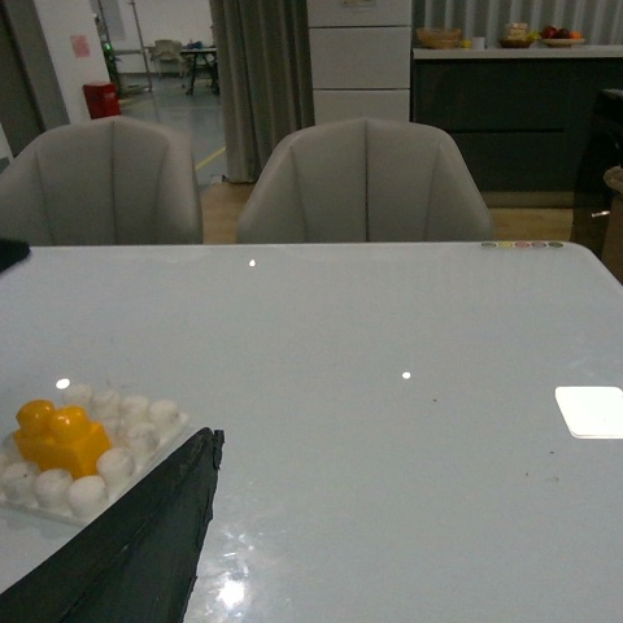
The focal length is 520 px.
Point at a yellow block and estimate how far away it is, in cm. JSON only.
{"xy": [60, 435], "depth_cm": 40.3}
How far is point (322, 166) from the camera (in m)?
0.991
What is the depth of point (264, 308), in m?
0.707
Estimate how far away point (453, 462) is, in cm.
45.6
